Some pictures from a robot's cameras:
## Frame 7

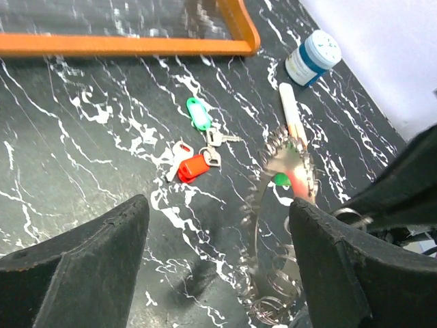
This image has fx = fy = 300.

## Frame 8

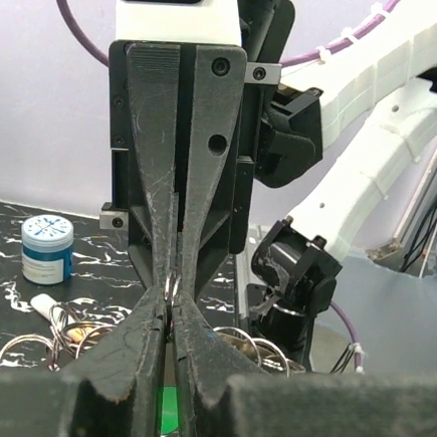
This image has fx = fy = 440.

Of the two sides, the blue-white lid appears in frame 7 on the right.
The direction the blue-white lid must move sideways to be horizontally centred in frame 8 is right.
